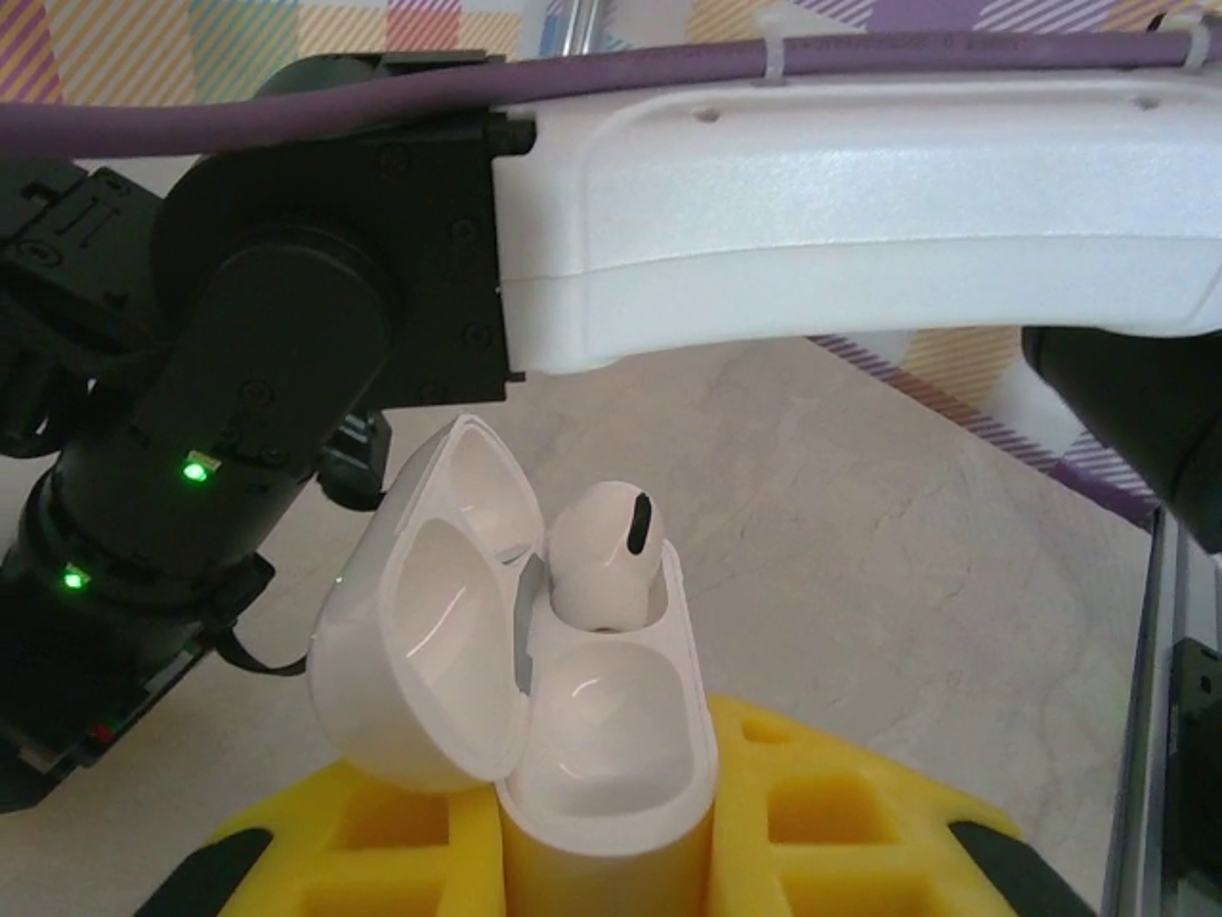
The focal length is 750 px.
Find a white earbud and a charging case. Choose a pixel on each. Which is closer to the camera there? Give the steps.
White earbud: at (604, 545), depth ≈ 9.4 cm
Charging case: at (451, 682), depth ≈ 6.8 cm
Depths: 6.8 < 9.4
Closer: charging case
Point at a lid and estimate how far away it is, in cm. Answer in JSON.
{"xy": [443, 730], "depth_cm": 6.1}
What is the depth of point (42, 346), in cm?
15.3
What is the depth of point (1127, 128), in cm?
14.8
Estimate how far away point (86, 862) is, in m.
0.260
